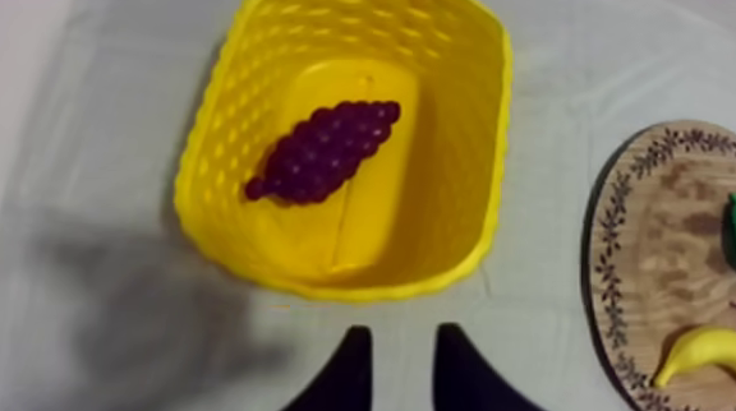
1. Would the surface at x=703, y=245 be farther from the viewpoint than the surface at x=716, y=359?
yes
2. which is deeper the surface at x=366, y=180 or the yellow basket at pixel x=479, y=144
the surface at x=366, y=180
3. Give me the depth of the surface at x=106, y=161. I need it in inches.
16.0 inches
